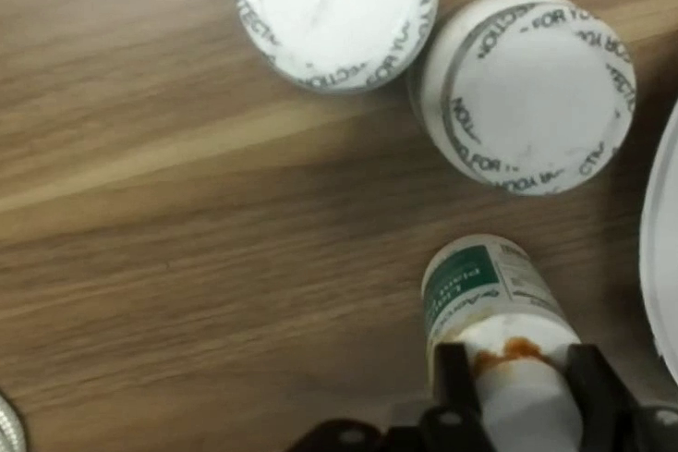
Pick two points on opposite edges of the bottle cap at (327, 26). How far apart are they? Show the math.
Real size ~ 3.7 cm
Opposite edges: (244, 26), (431, 26)
Size in pixels = 431 - 244 = 187 px
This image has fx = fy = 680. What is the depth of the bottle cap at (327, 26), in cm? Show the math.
Depth = focal length * real size / size in pixels = 680 * 3.7 / 187 = 13.5 cm
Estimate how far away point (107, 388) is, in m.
0.25
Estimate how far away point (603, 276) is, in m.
0.25
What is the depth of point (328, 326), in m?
0.25
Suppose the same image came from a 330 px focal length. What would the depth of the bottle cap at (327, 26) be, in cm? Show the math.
Depth = focal length * real size / size in pixels = 330 * 3.7 / 187 = 6.5 cm
